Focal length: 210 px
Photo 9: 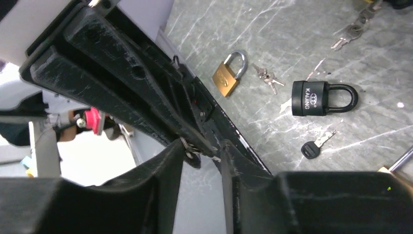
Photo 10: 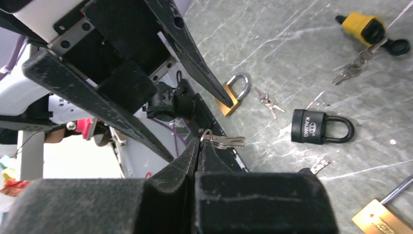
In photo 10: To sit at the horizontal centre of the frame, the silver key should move left.
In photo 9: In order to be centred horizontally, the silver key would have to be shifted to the left.
